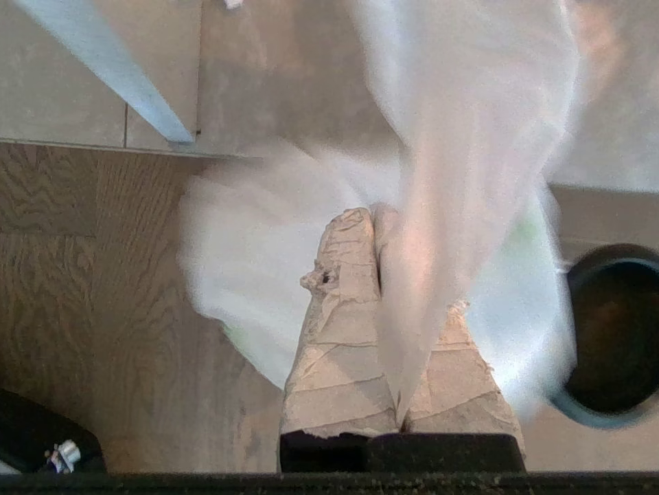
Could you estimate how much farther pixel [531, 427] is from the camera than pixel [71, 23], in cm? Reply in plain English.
Relative to pixel [71, 23], pixel [531, 427] is further back by 53.1 cm.
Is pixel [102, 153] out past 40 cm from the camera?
yes
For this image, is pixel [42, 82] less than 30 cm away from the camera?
no
